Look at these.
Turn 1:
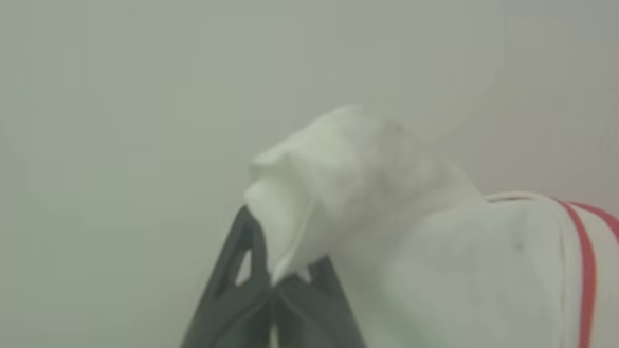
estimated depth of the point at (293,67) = 24 centimeters.
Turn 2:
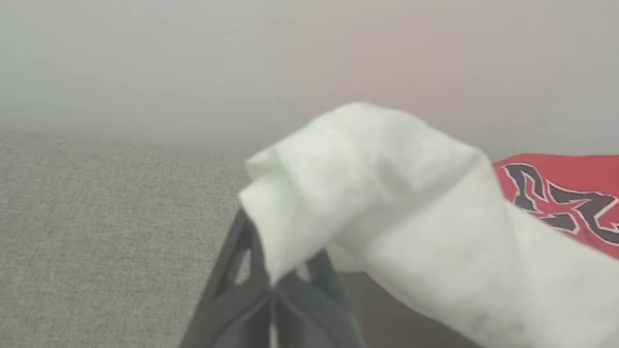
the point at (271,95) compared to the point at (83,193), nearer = The point at (83,193).
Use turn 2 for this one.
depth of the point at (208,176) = 33 centimeters.
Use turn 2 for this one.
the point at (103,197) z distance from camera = 29 centimeters.
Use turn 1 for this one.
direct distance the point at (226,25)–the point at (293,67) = 4 centimeters.
